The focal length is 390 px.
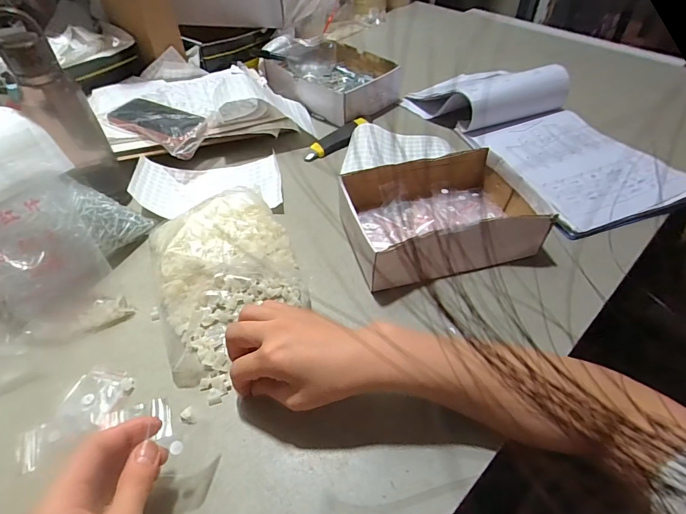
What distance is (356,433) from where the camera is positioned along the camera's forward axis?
348 millimetres

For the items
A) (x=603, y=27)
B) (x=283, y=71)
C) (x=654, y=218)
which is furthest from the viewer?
(x=603, y=27)

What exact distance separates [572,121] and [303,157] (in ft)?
1.564

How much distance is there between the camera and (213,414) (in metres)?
0.365

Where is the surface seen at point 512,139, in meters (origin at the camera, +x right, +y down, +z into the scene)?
(0.285, -0.198, 0.664)

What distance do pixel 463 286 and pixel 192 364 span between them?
1.072 ft

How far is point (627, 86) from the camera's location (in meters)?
0.911

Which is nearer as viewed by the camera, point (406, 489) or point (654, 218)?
point (406, 489)

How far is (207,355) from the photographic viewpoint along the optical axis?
0.402m

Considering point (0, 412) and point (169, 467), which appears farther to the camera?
point (0, 412)

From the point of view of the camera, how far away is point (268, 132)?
66.4cm

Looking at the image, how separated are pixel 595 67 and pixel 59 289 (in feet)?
3.887

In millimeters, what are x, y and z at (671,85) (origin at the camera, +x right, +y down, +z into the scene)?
(678, -354, 824)

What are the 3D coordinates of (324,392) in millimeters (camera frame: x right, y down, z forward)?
(-15, 111, 319)

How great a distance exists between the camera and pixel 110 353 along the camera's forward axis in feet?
1.349

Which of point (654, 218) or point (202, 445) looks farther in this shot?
point (654, 218)

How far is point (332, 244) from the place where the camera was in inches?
20.34

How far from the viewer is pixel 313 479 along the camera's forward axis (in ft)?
1.081

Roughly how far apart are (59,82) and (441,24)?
95.5cm

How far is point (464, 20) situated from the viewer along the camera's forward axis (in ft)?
3.468

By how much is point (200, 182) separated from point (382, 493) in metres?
0.501

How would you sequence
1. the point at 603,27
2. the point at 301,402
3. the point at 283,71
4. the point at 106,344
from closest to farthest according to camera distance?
the point at 301,402 < the point at 106,344 < the point at 283,71 < the point at 603,27

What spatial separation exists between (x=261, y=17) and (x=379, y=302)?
0.752m
